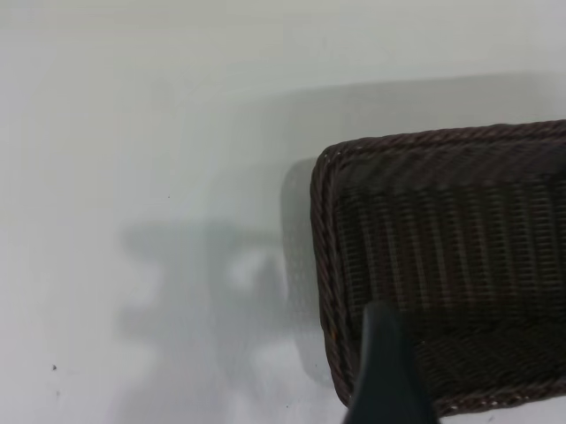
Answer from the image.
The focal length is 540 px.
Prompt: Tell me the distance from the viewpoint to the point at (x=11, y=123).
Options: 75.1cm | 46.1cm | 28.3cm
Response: 46.1cm

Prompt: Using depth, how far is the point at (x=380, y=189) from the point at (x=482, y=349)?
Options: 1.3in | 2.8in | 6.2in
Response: 6.2in

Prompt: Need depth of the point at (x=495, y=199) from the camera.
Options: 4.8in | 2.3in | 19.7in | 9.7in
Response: 19.7in

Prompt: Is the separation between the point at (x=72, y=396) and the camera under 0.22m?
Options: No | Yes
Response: No

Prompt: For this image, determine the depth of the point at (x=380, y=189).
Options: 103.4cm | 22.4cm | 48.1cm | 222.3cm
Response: 48.1cm

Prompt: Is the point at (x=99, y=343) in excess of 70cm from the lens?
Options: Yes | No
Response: No

